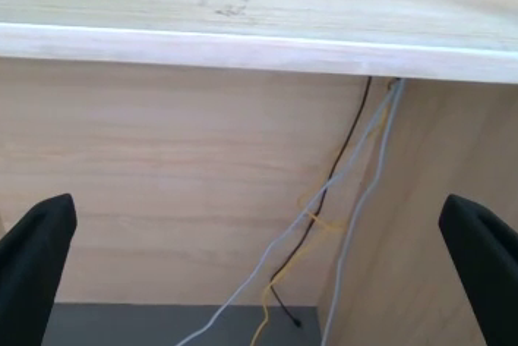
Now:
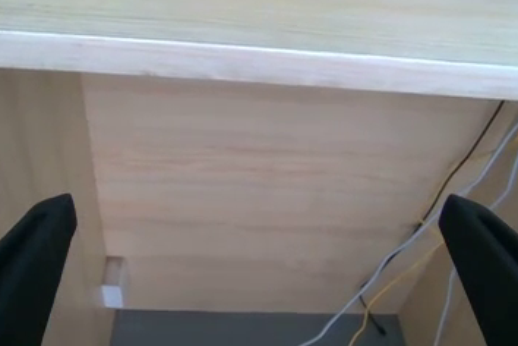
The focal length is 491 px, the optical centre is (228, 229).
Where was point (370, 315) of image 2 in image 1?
[284, 307]
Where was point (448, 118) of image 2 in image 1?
[319, 106]
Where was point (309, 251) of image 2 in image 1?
[211, 242]
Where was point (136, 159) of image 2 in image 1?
[18, 149]
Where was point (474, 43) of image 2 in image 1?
out of view
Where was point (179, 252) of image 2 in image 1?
[82, 243]
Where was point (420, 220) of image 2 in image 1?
[317, 210]
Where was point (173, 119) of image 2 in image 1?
[44, 109]
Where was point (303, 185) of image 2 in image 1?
[189, 175]
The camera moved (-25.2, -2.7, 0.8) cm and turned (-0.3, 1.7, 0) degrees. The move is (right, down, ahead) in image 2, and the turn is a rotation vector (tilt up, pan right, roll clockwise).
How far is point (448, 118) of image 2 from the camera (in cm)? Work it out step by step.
Same point in image 1: (319, 106)
Lens distortion: small
Corrected for the turn = (319, 106) rotated by (0.3, -1.7, 0) degrees = (304, 104)
Disparity in x = 304 - 448 = -144 px
Pixels from centre = 304 - 228 = 76 px
Depth = (focal length * move right - pixels from centre * move ahead) / disparity = (491 * (-25.2) - 76 * 0.8) / (-144) = (-12373.2 - 60.8) / (-144) = -12434 / (-144) = 86.3 cm
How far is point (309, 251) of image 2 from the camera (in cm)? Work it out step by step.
Same point in image 1: (211, 242)
Lens distortion: small
Corrected for the turn = (211, 242) rotated by (0.3, -1.7, 0) degrees = (196, 239)
Disparity in x = 196 - 309 = -113 px
Pixels from centre = 196 - 228 = -32 px
Depth = (focal length * move right - pixels from centre * move ahead) / disparity = (491 * (-25.2) - (-32) * 0.8) / (-113) = (-12373.2 - (-25.6)) / (-113) = -12347.6 / (-113) = 109.3 cm
